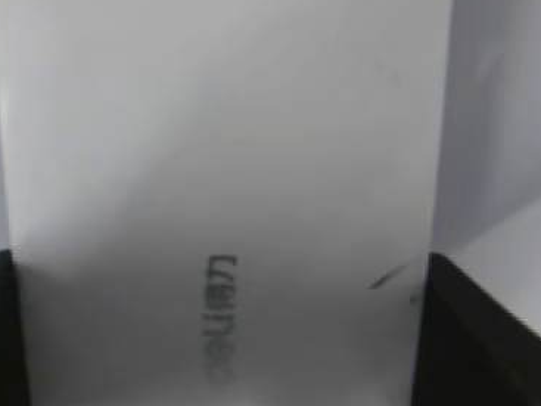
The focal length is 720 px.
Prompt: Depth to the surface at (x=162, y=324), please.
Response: 10.8 cm

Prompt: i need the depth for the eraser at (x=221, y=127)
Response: 9.8 cm

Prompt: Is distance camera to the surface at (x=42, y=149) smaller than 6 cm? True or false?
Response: false

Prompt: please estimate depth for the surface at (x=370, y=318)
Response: 10.9 cm

